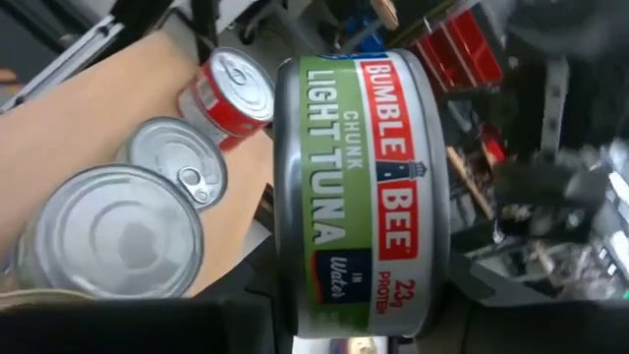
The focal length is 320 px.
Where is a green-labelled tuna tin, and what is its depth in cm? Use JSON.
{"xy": [354, 187], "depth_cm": 6.5}
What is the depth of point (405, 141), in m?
0.07
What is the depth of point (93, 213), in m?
0.17
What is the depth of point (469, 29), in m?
3.74
